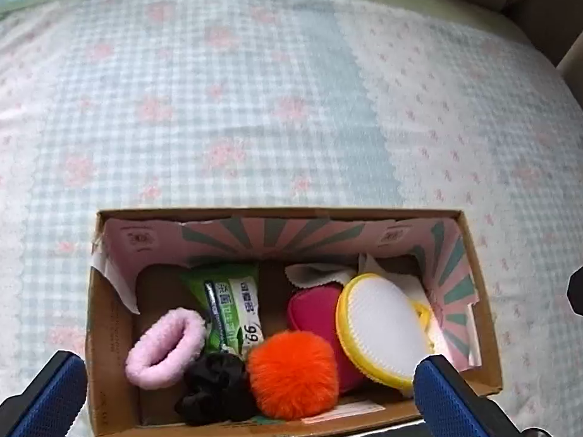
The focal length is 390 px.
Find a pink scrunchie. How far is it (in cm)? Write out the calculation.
Position in the image: (165, 347)
Endpoints: (143, 333), (189, 365)
Span in the image = √((189 − 143)² + (365 − 333)²) = 56 px
Real span ≈ 4.5 cm
Distance from the camera = focal length × real span / span in the image = 390 × 4.5 / 56 = 31.3 cm
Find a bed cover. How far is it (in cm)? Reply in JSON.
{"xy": [189, 125], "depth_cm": 44.3}
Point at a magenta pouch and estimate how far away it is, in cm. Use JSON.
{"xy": [310, 305], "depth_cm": 33.3}
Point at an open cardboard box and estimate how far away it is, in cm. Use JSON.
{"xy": [116, 340], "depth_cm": 29.2}
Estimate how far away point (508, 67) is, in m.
0.563
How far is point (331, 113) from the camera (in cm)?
46.9
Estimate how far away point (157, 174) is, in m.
0.415
